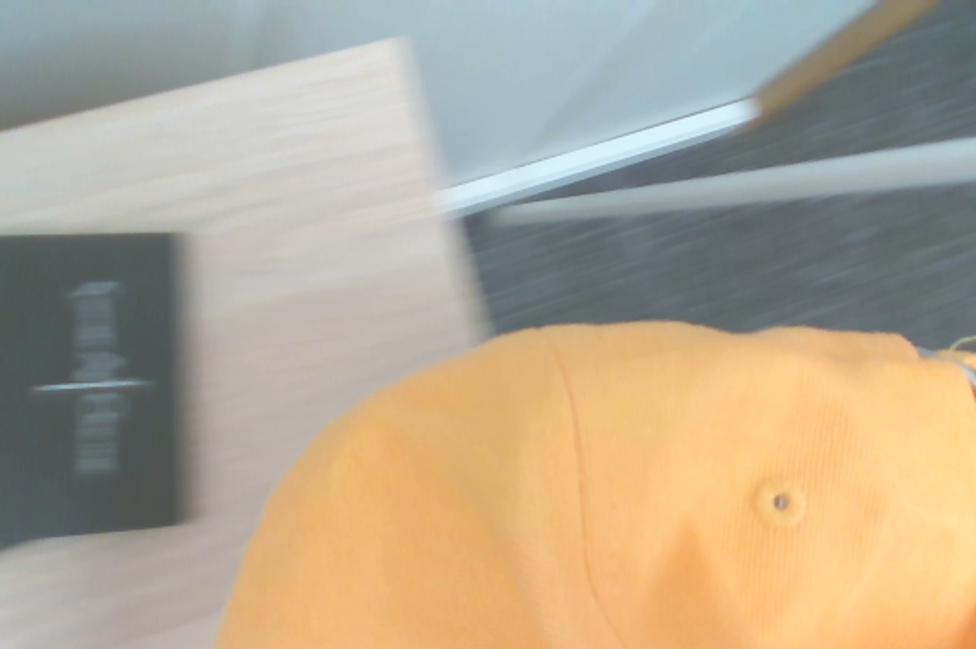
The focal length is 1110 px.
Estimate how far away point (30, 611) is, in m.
0.352
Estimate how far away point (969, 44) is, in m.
1.329
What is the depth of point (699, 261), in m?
1.199
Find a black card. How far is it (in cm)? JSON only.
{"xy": [83, 307], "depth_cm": 35.2}
